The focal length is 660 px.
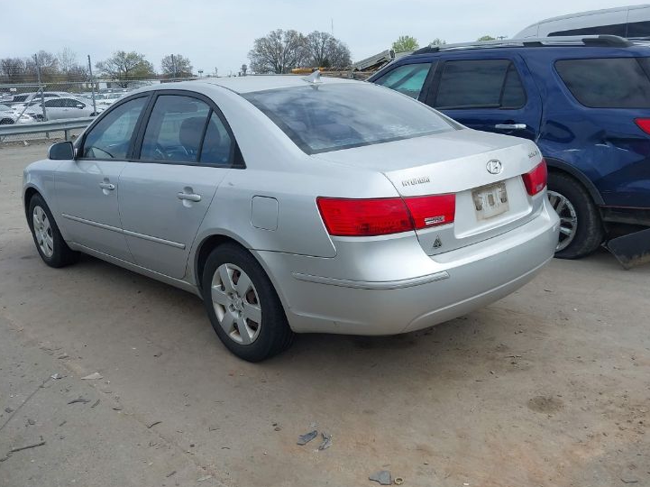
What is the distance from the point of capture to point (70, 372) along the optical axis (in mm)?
3931

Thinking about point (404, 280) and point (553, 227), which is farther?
point (553, 227)

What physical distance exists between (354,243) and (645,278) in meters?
3.13

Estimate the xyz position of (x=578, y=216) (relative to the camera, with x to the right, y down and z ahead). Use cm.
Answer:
(210, -22, 553)

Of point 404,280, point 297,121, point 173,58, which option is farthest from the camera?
point 173,58

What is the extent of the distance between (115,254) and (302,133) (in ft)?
6.62

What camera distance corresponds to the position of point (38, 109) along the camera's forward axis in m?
24.6

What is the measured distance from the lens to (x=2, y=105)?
78.1 feet

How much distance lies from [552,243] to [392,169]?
1.32m

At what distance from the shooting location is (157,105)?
4.61m

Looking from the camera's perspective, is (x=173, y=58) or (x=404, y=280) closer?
(x=404, y=280)

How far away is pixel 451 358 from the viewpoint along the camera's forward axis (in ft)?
12.9

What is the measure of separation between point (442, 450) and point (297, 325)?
1001 mm

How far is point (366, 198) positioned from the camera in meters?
3.14

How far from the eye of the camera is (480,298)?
3.50m

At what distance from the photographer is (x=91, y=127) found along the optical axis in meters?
5.33

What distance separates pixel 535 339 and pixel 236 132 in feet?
7.29

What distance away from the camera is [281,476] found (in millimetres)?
2882

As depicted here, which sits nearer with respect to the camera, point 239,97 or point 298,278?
point 298,278

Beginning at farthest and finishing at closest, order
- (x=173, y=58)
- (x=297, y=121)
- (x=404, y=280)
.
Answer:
(x=173, y=58) > (x=297, y=121) > (x=404, y=280)

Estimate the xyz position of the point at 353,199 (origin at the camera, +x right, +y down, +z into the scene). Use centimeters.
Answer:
(14, -21, 316)

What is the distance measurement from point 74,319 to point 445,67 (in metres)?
4.12

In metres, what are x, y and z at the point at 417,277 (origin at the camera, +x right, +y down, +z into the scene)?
(0.44, 0.16, 3.18)
